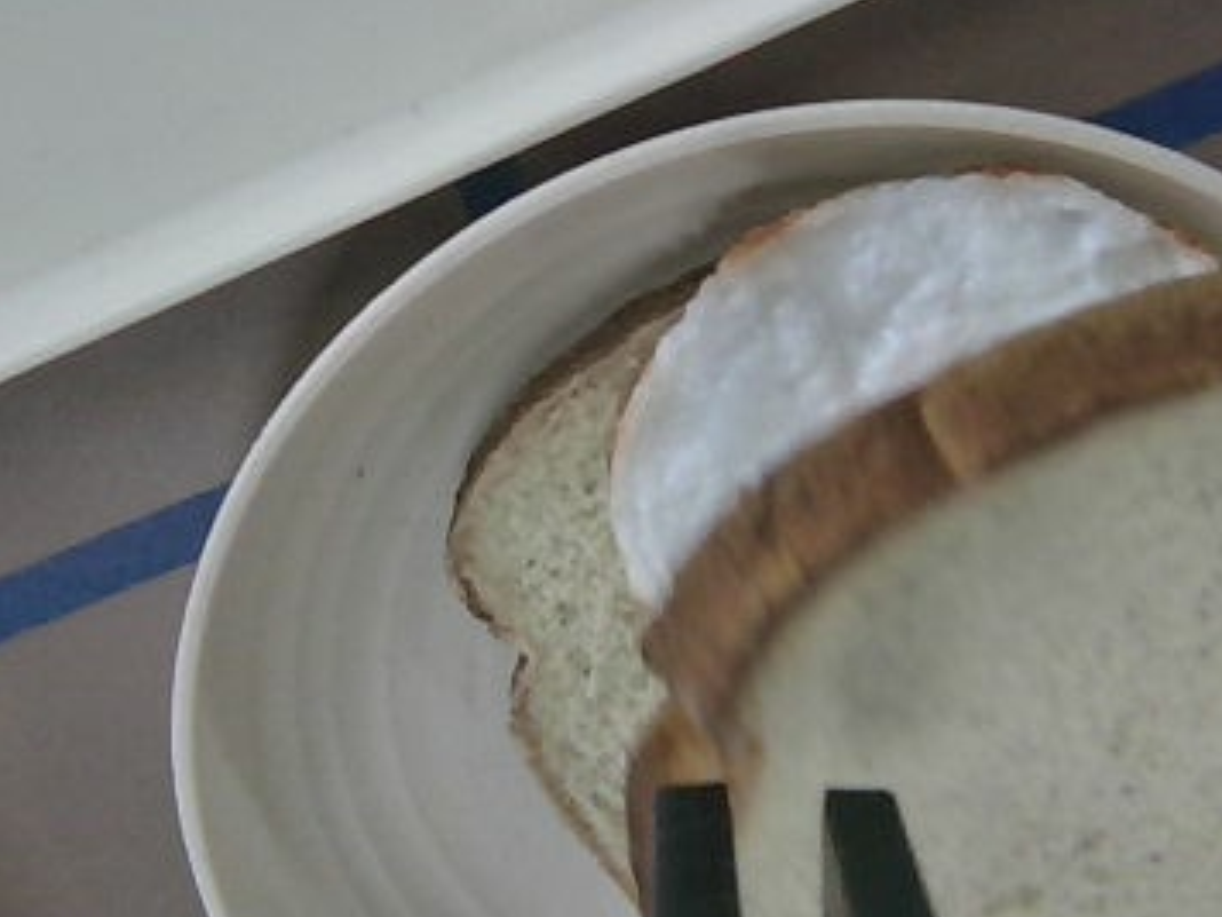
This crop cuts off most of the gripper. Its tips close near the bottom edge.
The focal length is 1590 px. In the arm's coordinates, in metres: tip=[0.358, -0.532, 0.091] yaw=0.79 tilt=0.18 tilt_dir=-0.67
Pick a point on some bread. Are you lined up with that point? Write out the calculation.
Bread: pixel (1113, 602)
Going straight down, the gripper lands at: (761, 772)
Gap right in the picture ≈ 0.042 m
Gap up in the picture ≈ 0.015 m
Picture right, in the arm's axes = (cos(yaw), sin(yaw)) = (cos(0.79), sin(0.79)) = (0.704, 0.710)
Picture up, in the arm's axes = (-sin(yaw), cos(yaw)) = (-0.710, 0.704)
Move = gap right · picture right + gap up · picture up = 0.042 · (0.704, 0.710) + 0.015 · (-0.710, 0.704) = (0.019, 0.040) m
Target = tip + move = (0.358, -0.532) + (0.019, 0.040) = (0.377, -0.492) m
Distance to move = √(0.019² + 0.040²) = 0.044 m
Lined up (within 0.02 m)? 0.044 ≥ 0.02, so no
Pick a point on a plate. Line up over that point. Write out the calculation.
Plate: pixel (389, 870)
Going straight down, the gripper lands at: (761, 772)
Gap right in the picture ≈ -0.055 m
Gap up in the picture ≈ -0.055 m
Picture right, in the arm's axes = (cos(yaw), sin(yaw)) = (cos(0.79), sin(0.79)) = (0.704, 0.710)
Picture up, in the arm's axes = (-sin(yaw), cos(yaw)) = (-0.710, 0.704)
Move = gap right · picture right + gap up · picture up = -0.055 · (0.704, 0.710) + (-0.055) · (-0.710, 0.704) = (0.000, -0.078) m
Target = tip + move = (0.358, -0.532) + (0.000, -0.078) = (0.358, -0.610) m
Distance to move = √(0.000² + (-0.078)²) = 0.078 m
Lined up before moving (within 0.02 m)? 0.078 ≥ 0.02, so no
